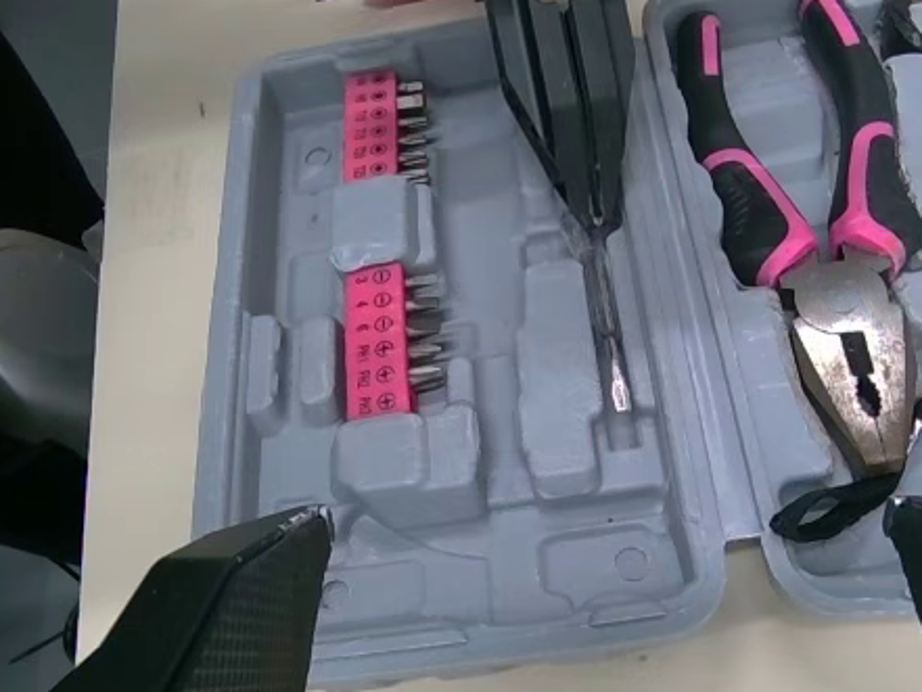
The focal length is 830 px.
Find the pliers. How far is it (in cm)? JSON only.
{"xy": [849, 331], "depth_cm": 19.4}
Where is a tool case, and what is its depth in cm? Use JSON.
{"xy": [506, 536], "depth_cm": 19.2}
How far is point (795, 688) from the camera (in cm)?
17.6
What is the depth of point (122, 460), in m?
0.219
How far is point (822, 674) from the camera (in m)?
0.177
